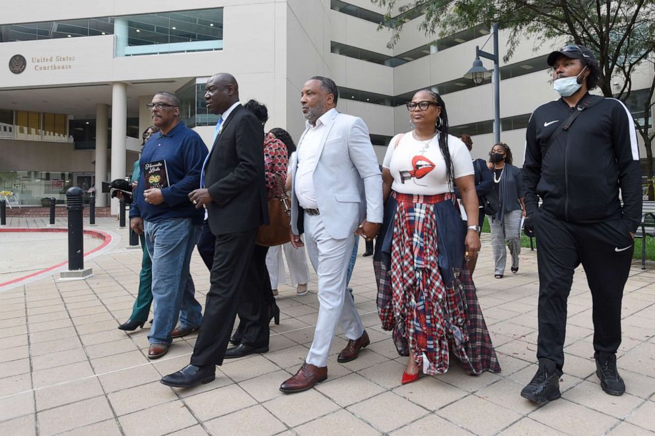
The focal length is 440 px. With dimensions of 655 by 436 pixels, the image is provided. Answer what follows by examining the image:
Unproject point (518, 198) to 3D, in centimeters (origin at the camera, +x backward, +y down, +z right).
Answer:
(-647, -28, 281)

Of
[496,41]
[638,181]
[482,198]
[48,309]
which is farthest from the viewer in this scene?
[496,41]

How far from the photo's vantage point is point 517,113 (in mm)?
24234

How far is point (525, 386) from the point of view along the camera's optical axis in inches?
102

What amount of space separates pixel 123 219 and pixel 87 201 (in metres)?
20.5

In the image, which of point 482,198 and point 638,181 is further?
point 482,198

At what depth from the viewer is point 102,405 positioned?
2635 mm

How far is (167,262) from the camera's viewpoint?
349 cm

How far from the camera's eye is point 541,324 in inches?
106

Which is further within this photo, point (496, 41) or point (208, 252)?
point (496, 41)

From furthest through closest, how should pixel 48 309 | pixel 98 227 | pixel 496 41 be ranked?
pixel 98 227 → pixel 496 41 → pixel 48 309

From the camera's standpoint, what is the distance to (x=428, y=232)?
285cm

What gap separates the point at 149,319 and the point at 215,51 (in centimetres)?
2002

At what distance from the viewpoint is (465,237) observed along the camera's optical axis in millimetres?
2945

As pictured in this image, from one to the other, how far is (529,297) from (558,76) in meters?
3.12

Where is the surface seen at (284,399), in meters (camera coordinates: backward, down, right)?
(-2.65, 1.09, -0.26)

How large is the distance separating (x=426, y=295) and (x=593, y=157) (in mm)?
1267

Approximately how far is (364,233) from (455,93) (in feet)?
88.8

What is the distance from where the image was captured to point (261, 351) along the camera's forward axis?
3.50 metres

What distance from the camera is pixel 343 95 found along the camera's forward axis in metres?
29.2

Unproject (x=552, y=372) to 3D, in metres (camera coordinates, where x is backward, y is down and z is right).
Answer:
(-2.57, 0.90, 1.32)

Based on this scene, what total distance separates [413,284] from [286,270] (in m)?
4.71

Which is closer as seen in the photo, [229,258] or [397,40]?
[229,258]
